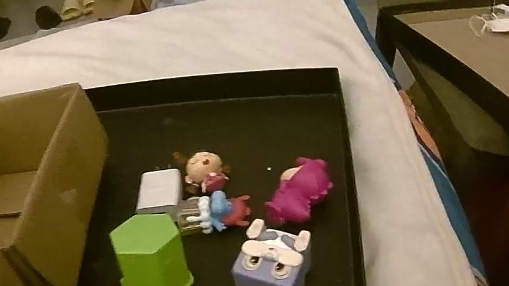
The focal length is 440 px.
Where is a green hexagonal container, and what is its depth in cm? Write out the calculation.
Location: (150, 262)
Opposite edges: (119, 269), (184, 251)
Span in the image = √((184 − 119)² + (269 − 251)²) = 67 px
Real span ≈ 4.7 cm
Distance = focal length × real span ÷ span in the image = 440 × 4.7 ÷ 67 = 30.9 cm
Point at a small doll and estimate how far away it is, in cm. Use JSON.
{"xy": [204, 167], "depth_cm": 37.8}
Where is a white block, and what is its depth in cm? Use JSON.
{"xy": [159, 191], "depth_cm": 37.4}
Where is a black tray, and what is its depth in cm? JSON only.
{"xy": [218, 79], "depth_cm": 47.5}
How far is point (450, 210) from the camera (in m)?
0.341
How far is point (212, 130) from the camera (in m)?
0.455
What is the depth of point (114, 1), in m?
1.506
